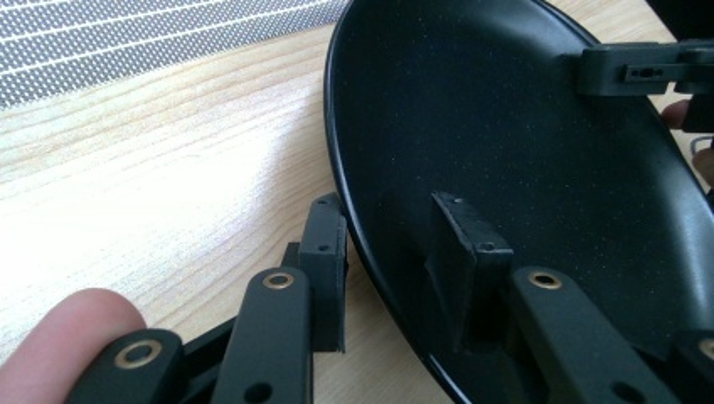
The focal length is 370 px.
Question: What is the true 3D distance from point (53,157) to point (477,335)?
a) 144 mm b) 449 mm c) 254 mm
Answer: a) 144 mm

Question: What is the true 3D distance from point (457,174) to point (295,59)?
a) 372 mm b) 187 mm c) 94 mm d) 738 mm
Answer: c) 94 mm

Question: What is the true 3D distance from point (9,275) to point (81,154)?
a) 86 mm b) 11 mm c) 43 mm d) 22 mm
Answer: c) 43 mm

Question: What's the distance to point (53,157) from the camera position?
a) 57 mm b) 263 mm c) 123 mm
Answer: c) 123 mm

